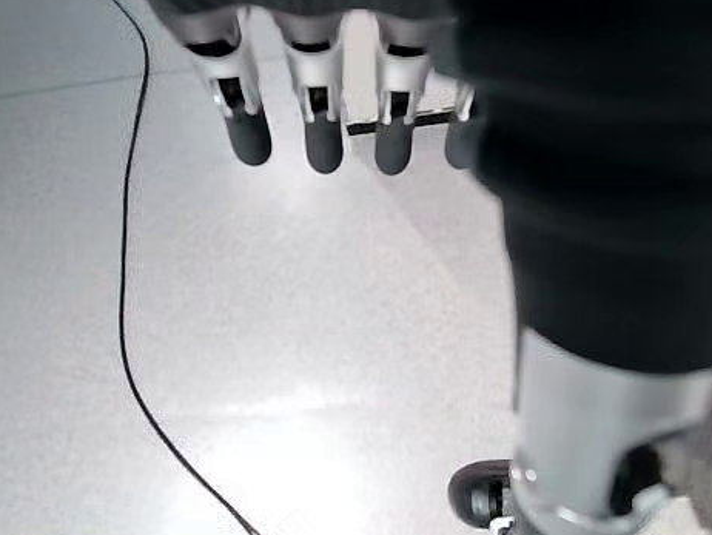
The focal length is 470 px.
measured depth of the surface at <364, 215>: 0.63 m
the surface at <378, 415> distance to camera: 0.52 m
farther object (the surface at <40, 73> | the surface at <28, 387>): The surface at <40, 73>
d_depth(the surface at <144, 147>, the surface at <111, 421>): 0.17 m
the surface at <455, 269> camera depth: 0.57 m
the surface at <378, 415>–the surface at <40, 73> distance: 0.80 m
